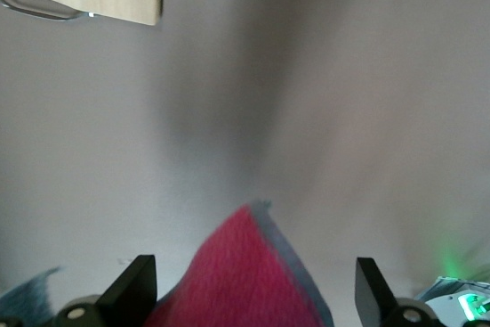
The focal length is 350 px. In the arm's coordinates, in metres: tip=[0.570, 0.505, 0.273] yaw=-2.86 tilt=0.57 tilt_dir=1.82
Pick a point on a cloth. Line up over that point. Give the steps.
Cloth: pixel (247, 289)
Where the gripper would land: (272, 36)
Error right in the image ≈ -0.003 m
Error up in the image ≈ 0.016 m, ignoring height (the point only appears below the landing spot because of the viewpoint)
Image right, in the arm's axes = (cos(yaw), sin(yaw)) = (cos(-2.86), sin(-2.86)) = (-0.961, -0.278)
Image up, in the arm's axes = (-sin(yaw), cos(yaw)) = (0.278, -0.961)
Move = error right × image right + error up × image up = -0.003 × (-0.961, -0.278) + 0.016 × (0.278, -0.961) = (0.007, -0.015) m
New position = tip + move = (0.570, 0.505) + (0.007, -0.015) = (0.577, 0.490) m
Length of the move = √(0.007² + (-0.015)²) = 0.017 m
Lined up to begin with (within 0.02 m)? 0.017 < 0.02, so yes
